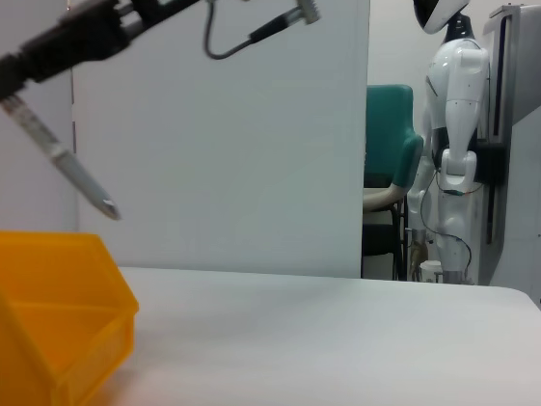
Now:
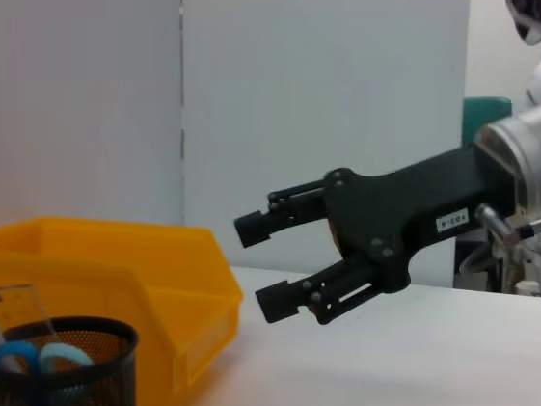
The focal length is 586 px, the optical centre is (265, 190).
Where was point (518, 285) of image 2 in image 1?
[421, 266]
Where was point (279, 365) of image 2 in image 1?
[181, 379]
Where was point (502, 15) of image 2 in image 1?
[402, 4]
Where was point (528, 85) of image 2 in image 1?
[428, 72]
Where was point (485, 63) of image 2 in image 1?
[387, 51]
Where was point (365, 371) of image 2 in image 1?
[273, 378]
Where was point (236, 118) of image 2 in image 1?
[133, 108]
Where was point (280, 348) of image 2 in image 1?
[182, 359]
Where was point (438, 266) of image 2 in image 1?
[346, 257]
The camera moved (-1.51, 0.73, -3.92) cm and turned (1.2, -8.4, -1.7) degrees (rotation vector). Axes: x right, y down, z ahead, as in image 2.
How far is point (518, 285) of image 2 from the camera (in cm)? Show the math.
Match in image 1: (421, 266)
Lens distortion: small
With the camera's turn undone = (421, 266) rotated by (-1.2, 8.4, 1.7) degrees = (515, 289)
Shift in y = 289 - 285 = 4 px, too small to triangulate
Estimated depth: about 211.2 cm
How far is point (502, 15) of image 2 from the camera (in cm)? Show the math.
Match in image 1: (402, 4)
Lens distortion: small
With the camera's turn undone = (402, 4) rotated by (-1.2, 8.4, 1.7) degrees = (501, 15)
Shift in x = 501 - 502 = -1 px, too small to triangulate
Estimated depth: about 238.9 cm
